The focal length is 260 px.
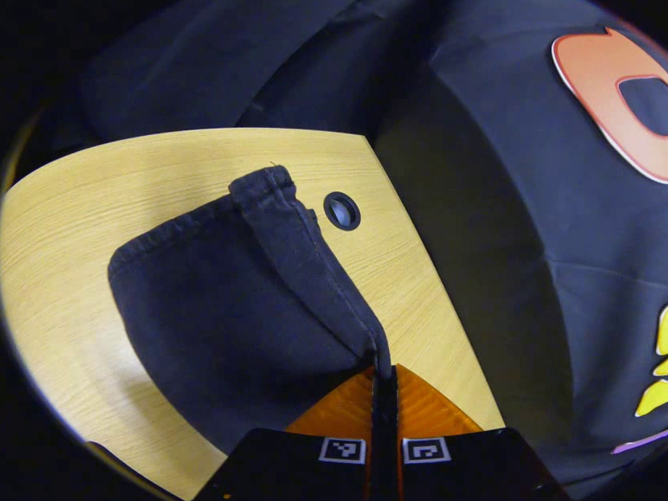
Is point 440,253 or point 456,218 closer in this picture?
point 456,218

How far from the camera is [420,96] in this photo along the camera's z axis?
298 millimetres

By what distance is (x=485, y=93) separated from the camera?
22.6 centimetres

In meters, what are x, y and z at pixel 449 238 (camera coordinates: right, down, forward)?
(0.173, -0.022, 0.358)

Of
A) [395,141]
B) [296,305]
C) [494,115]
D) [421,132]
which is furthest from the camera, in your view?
[395,141]

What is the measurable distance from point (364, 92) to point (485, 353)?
22.92 inches

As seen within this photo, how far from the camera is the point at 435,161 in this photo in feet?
1.07

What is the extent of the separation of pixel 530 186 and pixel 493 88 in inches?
6.14

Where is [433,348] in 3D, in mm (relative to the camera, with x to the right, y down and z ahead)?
(140, 163, 327)

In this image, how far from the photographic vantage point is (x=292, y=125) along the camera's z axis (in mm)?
500

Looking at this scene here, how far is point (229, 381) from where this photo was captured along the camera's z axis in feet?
0.49

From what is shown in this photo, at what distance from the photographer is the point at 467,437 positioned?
5.2 cm

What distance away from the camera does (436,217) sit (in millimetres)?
365

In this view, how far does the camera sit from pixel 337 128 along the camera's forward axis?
1.508 feet

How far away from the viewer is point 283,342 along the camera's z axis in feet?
0.55

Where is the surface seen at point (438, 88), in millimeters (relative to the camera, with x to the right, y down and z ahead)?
(127, -259, 269)

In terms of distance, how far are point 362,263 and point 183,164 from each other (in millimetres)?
242

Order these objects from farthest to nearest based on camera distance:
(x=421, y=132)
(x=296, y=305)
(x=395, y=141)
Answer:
1. (x=395, y=141)
2. (x=421, y=132)
3. (x=296, y=305)

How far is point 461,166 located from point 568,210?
15.6cm

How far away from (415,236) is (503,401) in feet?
1.46

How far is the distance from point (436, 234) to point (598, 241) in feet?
0.80

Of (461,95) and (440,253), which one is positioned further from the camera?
(440,253)

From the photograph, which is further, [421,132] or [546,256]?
[421,132]
